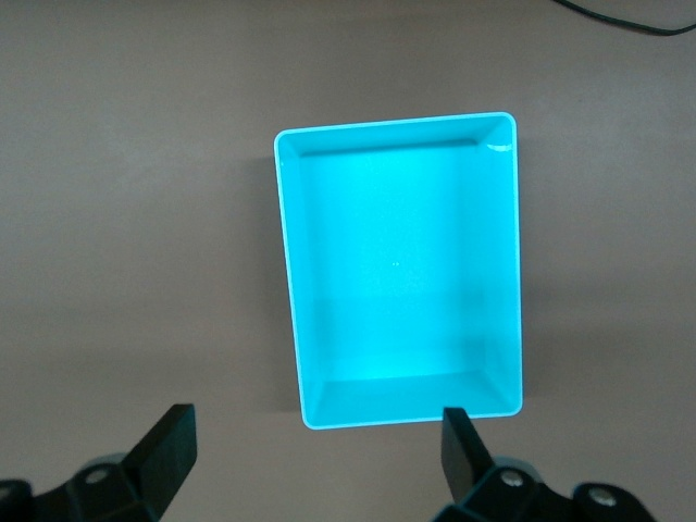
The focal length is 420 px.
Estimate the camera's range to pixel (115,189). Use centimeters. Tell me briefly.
Along the camera's viewing axis, pixel (115,189) is 47.6 cm out.
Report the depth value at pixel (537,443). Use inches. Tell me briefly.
Along the camera's viewing axis, pixel (537,443) is 20.3 in out.
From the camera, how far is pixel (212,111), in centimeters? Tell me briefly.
Along the camera's viewing axis, pixel (212,111) is 46.0 cm out.
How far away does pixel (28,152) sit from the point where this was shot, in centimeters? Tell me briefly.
Looking through the camera, pixel (28,152) is about 47.1 cm away.
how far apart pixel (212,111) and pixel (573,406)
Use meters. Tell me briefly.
distance from pixel (212,111) to pixel (573,406) is roughly 0.545 m
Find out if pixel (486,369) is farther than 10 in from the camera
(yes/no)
yes
